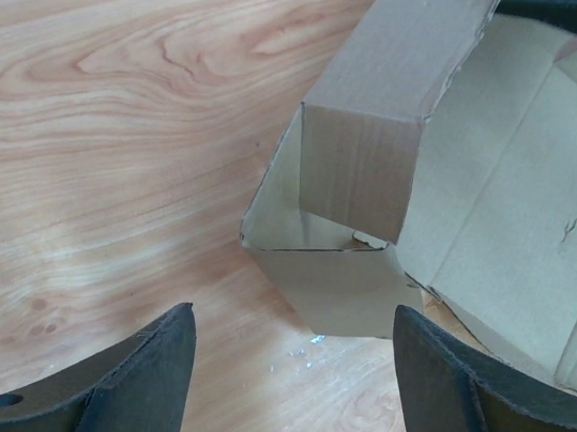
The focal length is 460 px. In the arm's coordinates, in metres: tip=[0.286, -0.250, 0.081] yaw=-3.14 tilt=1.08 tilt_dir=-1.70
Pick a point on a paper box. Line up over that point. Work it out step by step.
Paper box: pixel (517, 155)
Spot straight below the gripper: (256, 323)
Gap right in the image ≈ 0.151 m
Gap up in the image ≈ 0.101 m
Image right, in the arm's axes = (cos(yaw), sin(yaw)) = (cos(-3.14), sin(-3.14)) = (-1.000, -0.002)
Image up, in the arm's axes = (-sin(yaw), cos(yaw)) = (0.002, -1.000)
Move = gap right × image right + gap up × image up = 0.151 × (-1.000, -0.002) + 0.101 × (0.002, -1.000) = (-0.151, -0.101) m
New position = tip + move = (0.286, -0.250) + (-0.151, -0.101) = (0.135, -0.351) m
Distance to move = √((-0.151)² + (-0.101)²) = 0.182 m
Lined up before moving (within 0.02 m)? 0.182 ≥ 0.02, so no
